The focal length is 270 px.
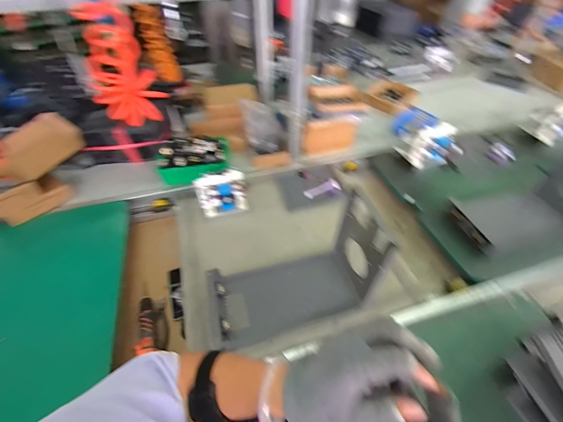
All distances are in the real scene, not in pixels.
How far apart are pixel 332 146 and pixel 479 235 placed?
22.33 inches

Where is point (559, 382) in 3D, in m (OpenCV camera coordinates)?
(0.478, 0.295, 0.463)

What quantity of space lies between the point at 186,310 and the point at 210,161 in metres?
0.480

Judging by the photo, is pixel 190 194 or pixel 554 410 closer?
pixel 554 410

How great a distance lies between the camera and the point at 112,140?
91.7cm

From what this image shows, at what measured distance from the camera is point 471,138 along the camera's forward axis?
1.061 metres

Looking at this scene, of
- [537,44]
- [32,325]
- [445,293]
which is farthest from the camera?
[537,44]

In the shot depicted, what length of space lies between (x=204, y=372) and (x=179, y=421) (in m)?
0.047

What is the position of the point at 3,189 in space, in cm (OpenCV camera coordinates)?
(-77.3, -6.0, 74.6)

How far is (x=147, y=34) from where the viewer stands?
1.004 metres

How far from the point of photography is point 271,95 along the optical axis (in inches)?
51.16

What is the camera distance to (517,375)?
19.99 inches

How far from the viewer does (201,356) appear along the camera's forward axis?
323 millimetres

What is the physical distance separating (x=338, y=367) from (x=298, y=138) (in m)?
0.846

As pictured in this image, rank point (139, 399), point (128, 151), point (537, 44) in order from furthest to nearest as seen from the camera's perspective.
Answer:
point (537, 44), point (128, 151), point (139, 399)

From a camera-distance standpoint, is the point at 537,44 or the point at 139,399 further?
the point at 537,44

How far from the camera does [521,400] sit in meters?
0.512

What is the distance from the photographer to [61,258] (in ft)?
2.590

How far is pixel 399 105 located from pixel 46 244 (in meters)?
1.453

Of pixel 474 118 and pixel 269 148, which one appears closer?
pixel 269 148

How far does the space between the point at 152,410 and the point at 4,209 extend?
83.5cm

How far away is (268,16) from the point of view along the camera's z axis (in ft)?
3.466

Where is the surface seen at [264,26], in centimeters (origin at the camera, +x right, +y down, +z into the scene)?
(-6.6, -73.8, 107.1)
